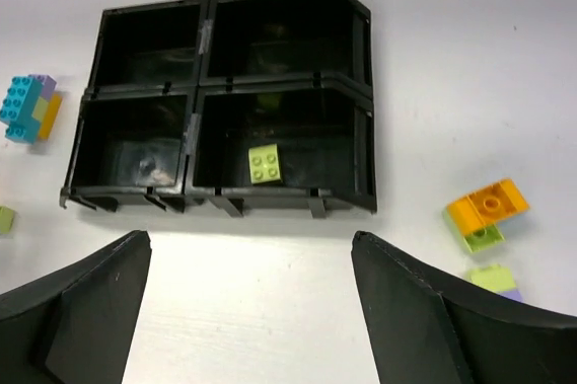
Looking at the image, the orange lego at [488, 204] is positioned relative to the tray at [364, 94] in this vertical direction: down.
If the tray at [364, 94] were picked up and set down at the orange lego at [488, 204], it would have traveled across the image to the right.
